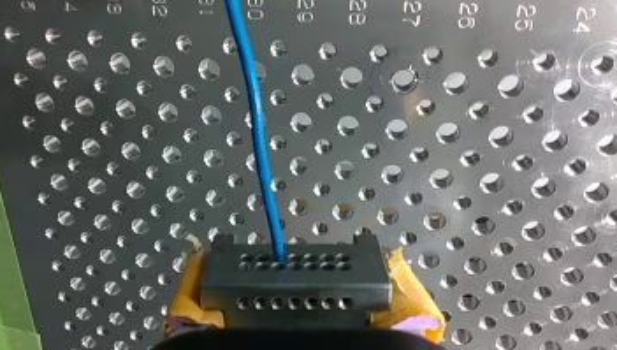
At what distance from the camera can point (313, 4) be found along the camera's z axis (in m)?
0.206

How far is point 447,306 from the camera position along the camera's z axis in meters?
0.250

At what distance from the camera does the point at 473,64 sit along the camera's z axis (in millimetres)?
206

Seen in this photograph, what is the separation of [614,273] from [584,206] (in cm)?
3.5

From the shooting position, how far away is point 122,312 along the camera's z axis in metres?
0.285

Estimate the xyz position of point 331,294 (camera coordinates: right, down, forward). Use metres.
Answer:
(0.005, 0.025, 0.112)

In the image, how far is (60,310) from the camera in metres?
0.292

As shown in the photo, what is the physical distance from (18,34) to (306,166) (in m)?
0.139

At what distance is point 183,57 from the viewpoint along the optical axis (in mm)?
223

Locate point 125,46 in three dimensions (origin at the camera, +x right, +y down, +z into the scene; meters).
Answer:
(-0.078, -0.054, 0.225)

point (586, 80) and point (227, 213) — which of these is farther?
point (227, 213)

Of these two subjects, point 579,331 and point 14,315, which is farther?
point 14,315

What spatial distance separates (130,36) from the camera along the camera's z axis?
223 mm

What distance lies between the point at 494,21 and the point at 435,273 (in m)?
0.110

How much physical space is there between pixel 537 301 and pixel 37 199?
0.245 metres

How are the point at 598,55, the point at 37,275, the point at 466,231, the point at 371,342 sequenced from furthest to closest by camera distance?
the point at 37,275, the point at 466,231, the point at 598,55, the point at 371,342

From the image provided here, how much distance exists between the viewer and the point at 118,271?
0.274 meters
